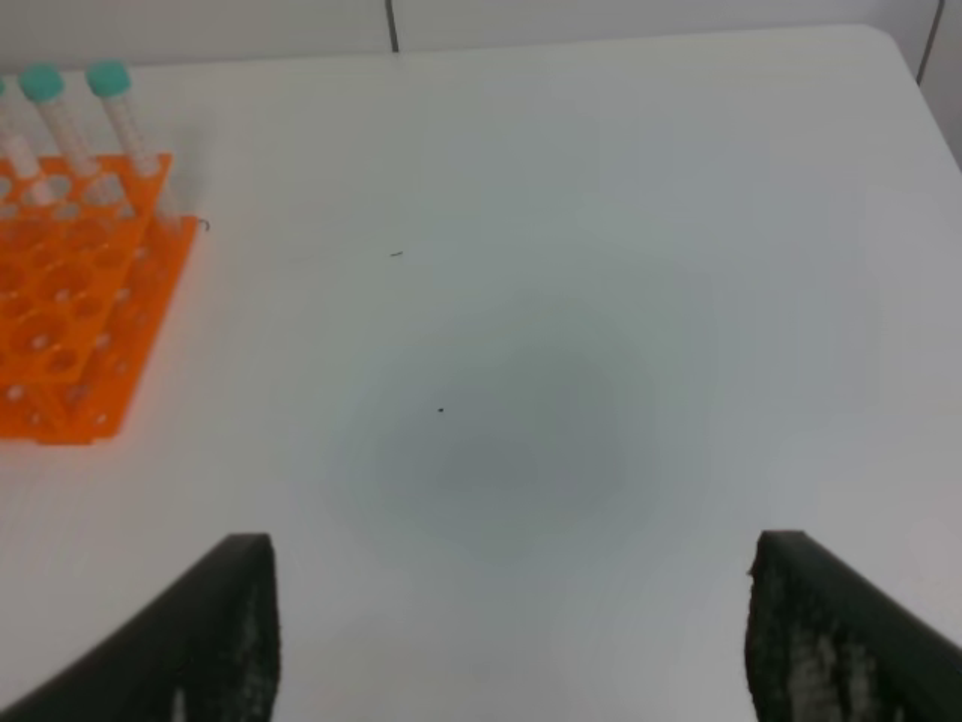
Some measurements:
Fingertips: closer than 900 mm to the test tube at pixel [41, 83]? yes
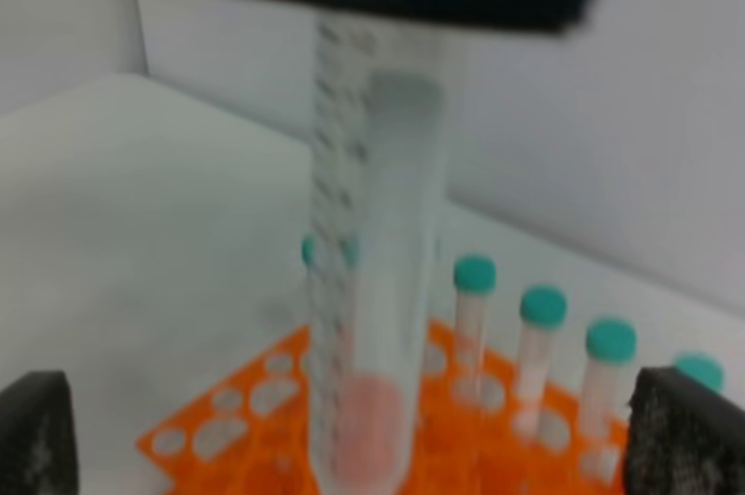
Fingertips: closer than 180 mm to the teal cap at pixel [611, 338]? no
